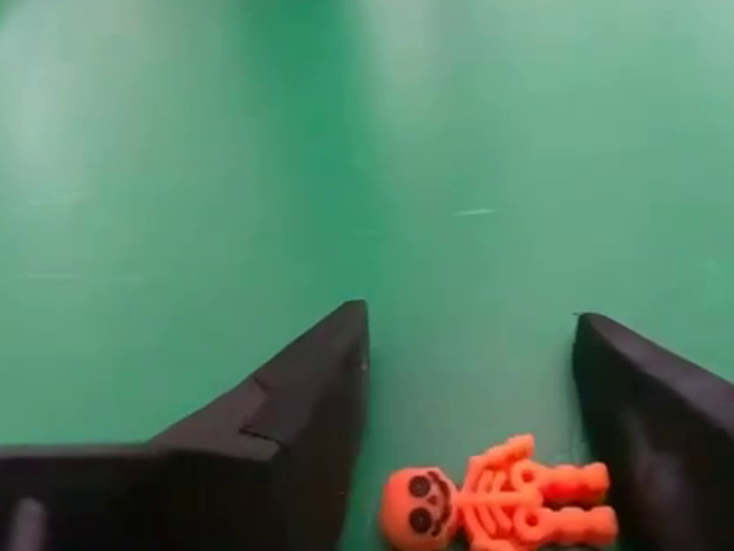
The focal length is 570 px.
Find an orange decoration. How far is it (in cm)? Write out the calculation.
Location: (511, 509)
Edges: (381, 511), (608, 484)
Size in pixels = √((608 − 381)² + (511 − 484)²) = 229 px
True size ≈ 3.5 cm
Distance from the camera = focal length × true size / size in pixels = 570 × 3.5 / 229 = 8.7 cm
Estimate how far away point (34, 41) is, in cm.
15.0
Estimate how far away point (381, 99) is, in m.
0.14
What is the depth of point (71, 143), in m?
0.14
